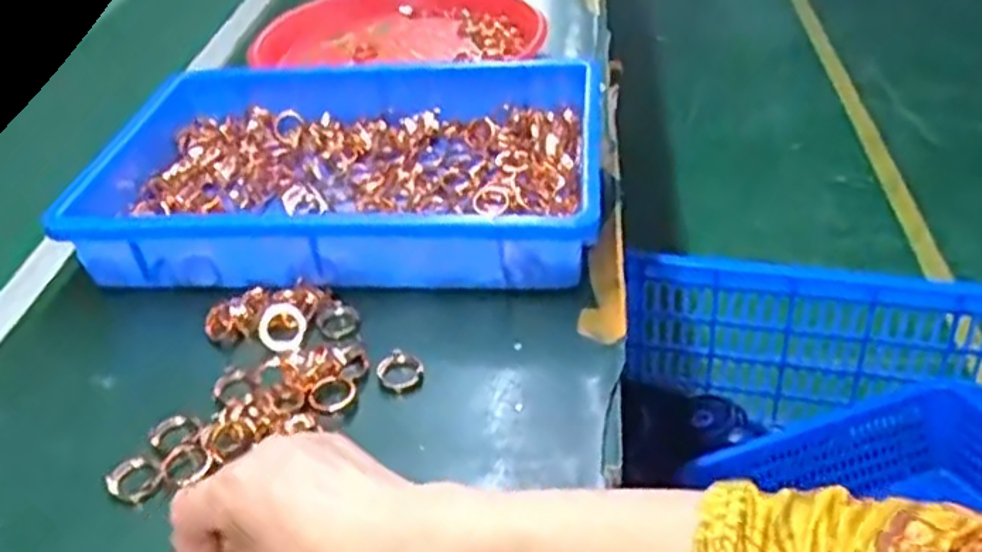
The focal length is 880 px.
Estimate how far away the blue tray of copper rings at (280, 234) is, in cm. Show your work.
Endpoints: (49, 206), (603, 206)
Physical size ≈ 41.4 cm
Size in pixels = 603 − 49 = 554 px
Distance = focal length × physical size ÷ size in pixels = 880 × 41.4 ÷ 554 = 65.8 cm
